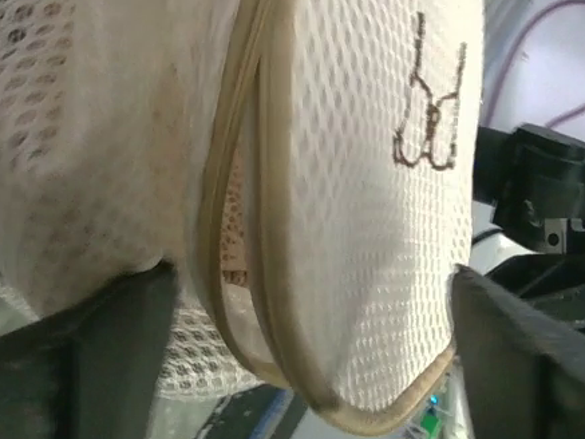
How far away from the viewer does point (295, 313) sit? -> approx. 113 mm
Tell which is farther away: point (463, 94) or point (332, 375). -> point (463, 94)
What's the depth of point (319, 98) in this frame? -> approx. 109 mm
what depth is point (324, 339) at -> approx. 122 mm
